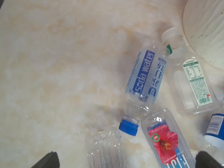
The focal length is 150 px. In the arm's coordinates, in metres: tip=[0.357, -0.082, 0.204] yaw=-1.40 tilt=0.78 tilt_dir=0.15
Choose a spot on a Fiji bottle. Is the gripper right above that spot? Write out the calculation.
Fiji bottle: pixel (169, 157)
Spot straight below the gripper: (122, 140)
Error right in the image: about 0.073 m
Error up in the image: about -0.020 m
Image right, in the arm's axes = (cos(yaw), sin(yaw)) = (cos(-1.40), sin(-1.40)) = (0.170, -0.985)
Image up, in the arm's axes = (-sin(yaw), cos(yaw)) = (0.985, 0.170)
Move = error right * image right + error up * image up = 0.073 * (0.170, -0.985) + (-0.020) * (0.985, 0.170) = (-0.007, -0.075) m
Target = tip + move = (0.357, -0.082) + (-0.007, -0.075) = (0.350, -0.157) m
Length of the move = sqrt((-0.007)^2 + (-0.075)^2) = 0.075 m
Lined up (within 0.02 m)? 0.075 >= 0.02, so no
